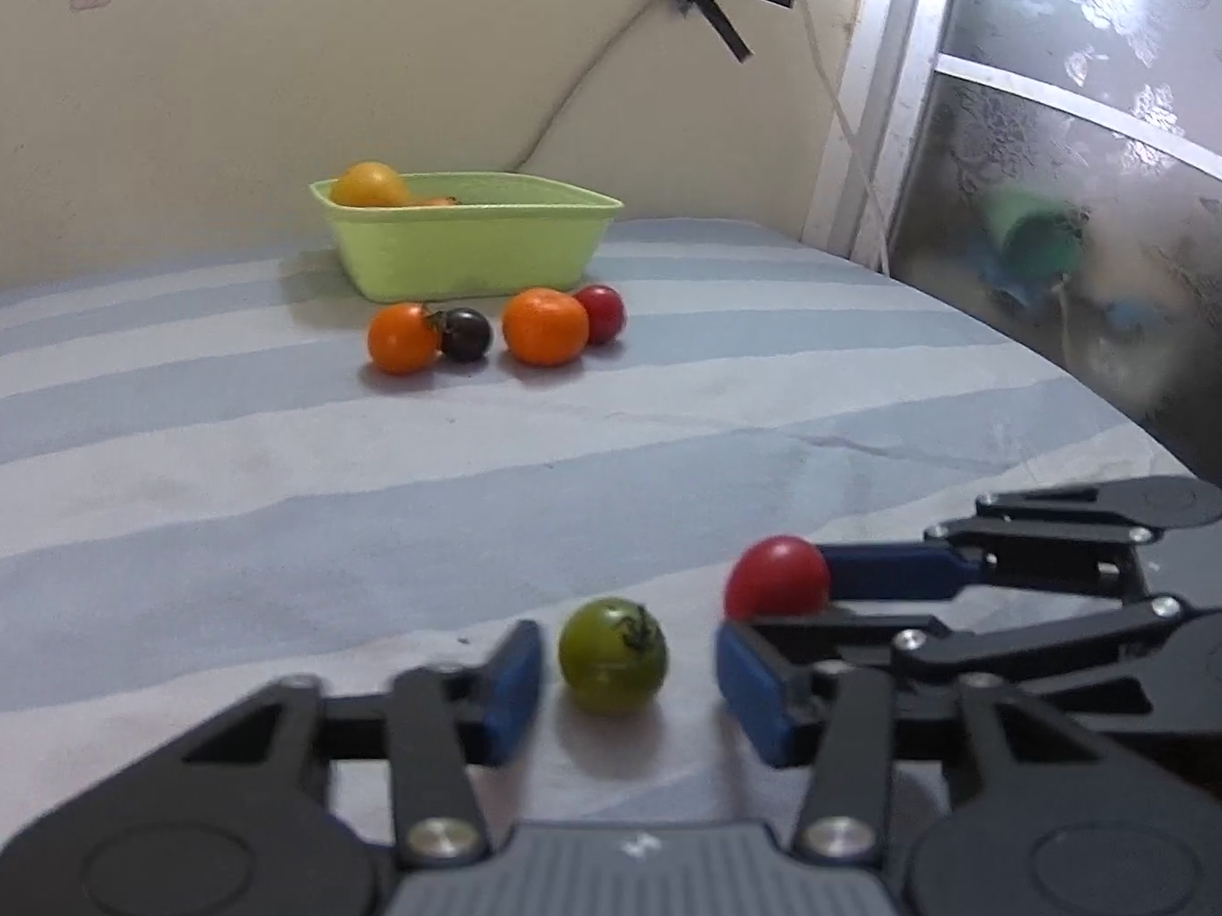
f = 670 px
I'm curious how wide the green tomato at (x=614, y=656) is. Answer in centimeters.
2.5 centimeters or so.
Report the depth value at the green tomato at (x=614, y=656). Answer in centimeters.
About 14.6 centimeters from the camera.
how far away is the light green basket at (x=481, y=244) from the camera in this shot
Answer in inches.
It's roughly 13.2 inches from the lens.
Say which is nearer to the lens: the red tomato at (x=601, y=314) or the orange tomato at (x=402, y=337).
Going with the orange tomato.
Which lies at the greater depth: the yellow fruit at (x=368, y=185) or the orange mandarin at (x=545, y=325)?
The yellow fruit, by depth.
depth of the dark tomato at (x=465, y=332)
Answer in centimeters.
Maybe 28.1 centimeters.
